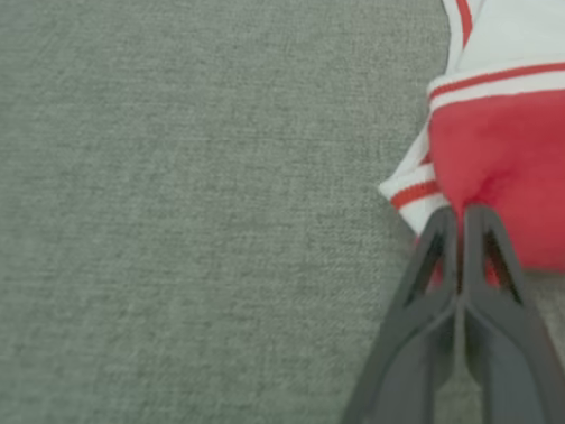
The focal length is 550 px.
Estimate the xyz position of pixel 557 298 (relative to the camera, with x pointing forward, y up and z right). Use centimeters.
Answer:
(11.0, -2.0, 5.8)

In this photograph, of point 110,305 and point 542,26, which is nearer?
point 110,305

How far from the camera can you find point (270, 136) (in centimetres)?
14.8

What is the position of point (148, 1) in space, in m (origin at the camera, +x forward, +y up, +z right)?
(0.196, 0.070, -0.044)

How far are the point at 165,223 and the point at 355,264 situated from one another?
44mm

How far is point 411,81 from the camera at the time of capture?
0.157m

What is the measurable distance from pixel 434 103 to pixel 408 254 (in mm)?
36

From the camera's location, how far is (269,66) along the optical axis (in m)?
0.166

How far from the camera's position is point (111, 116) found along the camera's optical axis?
0.160m

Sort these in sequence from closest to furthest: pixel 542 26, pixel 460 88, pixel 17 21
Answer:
pixel 460 88 < pixel 542 26 < pixel 17 21

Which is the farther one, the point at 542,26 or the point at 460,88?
the point at 542,26

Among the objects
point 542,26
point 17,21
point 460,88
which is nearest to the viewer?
point 460,88

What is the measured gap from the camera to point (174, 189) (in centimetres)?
14.1

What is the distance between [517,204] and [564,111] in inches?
1.04

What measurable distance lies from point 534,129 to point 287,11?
10.1 centimetres

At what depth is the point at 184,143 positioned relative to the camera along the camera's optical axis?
0.492 feet

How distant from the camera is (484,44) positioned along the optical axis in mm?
146

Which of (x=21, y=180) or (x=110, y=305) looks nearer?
(x=110, y=305)

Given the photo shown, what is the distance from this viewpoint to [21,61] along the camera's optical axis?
0.591 ft

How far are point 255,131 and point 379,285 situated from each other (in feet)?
0.183

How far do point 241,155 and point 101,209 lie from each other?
0.033 meters

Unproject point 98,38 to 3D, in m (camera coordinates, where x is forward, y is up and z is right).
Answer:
(0.184, 0.053, -0.055)

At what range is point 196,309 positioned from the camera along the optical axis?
12.2 centimetres
